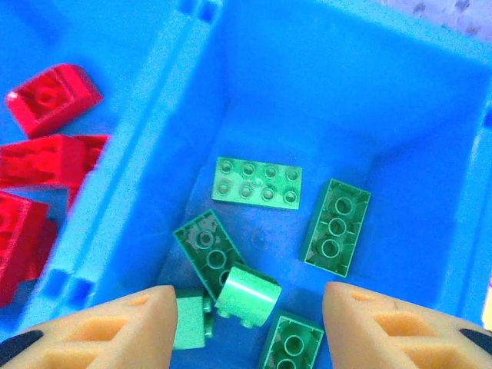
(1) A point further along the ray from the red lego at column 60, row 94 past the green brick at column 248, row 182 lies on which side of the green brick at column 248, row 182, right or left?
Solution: Right
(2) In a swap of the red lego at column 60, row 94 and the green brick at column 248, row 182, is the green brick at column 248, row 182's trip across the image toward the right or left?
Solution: Left
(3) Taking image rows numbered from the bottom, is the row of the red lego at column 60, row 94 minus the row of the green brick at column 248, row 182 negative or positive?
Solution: Positive
